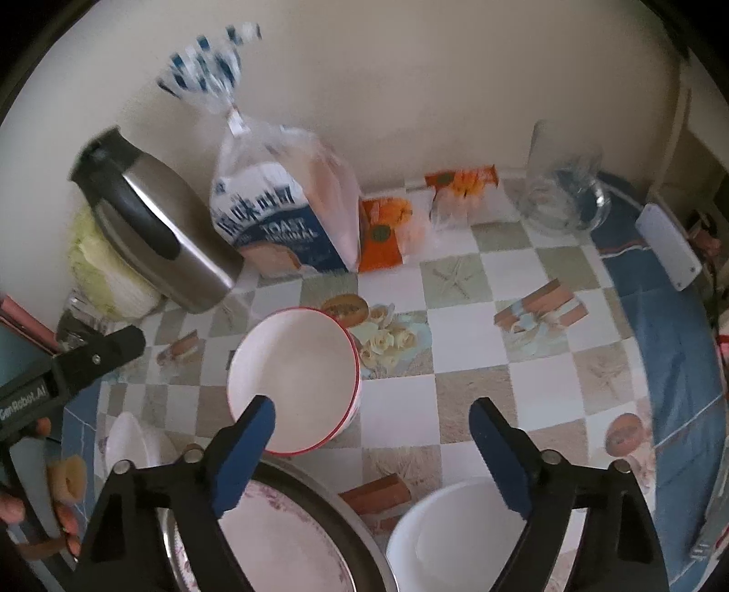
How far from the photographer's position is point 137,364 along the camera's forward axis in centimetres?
33.2

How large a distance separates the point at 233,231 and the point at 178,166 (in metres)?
0.203

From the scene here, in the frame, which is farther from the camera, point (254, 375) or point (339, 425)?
point (254, 375)

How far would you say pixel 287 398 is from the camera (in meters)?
0.237

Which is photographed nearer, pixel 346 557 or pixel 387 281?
pixel 346 557

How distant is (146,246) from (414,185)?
0.337 metres

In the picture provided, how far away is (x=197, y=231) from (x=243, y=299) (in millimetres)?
106

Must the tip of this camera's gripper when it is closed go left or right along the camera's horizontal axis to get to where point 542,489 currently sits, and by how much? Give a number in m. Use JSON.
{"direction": "right", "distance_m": 0.047}

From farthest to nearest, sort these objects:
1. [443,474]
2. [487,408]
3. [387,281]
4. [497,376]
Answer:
[387,281]
[497,376]
[443,474]
[487,408]

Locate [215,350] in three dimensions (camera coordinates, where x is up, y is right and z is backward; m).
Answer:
(-0.036, -0.186, -0.302)

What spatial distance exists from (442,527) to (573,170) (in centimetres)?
33.9

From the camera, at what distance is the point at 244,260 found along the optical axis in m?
0.363

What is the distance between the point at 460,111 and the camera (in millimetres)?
257

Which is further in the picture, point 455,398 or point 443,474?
point 455,398

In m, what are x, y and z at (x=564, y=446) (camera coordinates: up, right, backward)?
(-0.105, 0.163, -0.175)

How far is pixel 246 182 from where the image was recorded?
19.7 cm

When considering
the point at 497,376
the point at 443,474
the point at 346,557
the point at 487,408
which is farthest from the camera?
the point at 497,376

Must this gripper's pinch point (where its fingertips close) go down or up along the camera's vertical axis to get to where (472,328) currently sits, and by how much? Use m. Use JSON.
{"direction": "up", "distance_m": 0.030}

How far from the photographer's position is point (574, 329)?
0.215 m

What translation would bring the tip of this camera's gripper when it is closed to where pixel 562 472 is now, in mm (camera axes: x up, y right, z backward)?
(-8, 55, 71)

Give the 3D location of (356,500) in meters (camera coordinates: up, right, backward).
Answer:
(-0.150, -0.010, -0.199)

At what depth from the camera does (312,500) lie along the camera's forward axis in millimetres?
157

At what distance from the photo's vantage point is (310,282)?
1.018 ft

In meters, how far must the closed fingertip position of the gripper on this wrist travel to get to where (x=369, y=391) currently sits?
0.114

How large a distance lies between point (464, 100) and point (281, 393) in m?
0.382

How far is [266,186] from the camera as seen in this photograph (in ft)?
0.655

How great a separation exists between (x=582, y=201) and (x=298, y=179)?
0.272m
